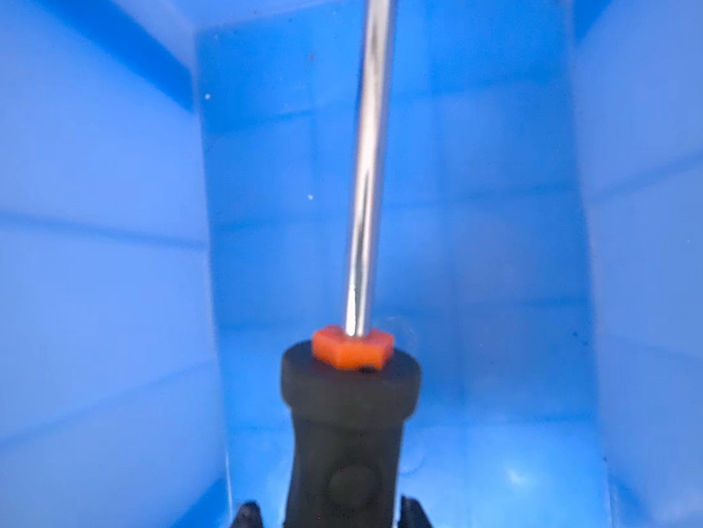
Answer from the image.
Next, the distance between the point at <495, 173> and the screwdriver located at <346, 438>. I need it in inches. 3.7 in
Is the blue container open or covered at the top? The blue container is open at the top.
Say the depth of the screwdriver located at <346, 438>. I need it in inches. 2.9 in
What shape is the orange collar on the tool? Roughly hexagonal, like a nut
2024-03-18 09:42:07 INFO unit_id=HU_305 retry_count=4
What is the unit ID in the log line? The unit ID is HU_305.
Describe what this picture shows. A screwdriver with a black handle, an orange collar and a shiny metal shaft is seen from above inside a blue plastic bin, with the dark tips of a gripper at the bottom edge.
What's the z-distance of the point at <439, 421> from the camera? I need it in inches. 5.7 in
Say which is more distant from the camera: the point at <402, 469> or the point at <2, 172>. the point at <402, 469>
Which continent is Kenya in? Africa
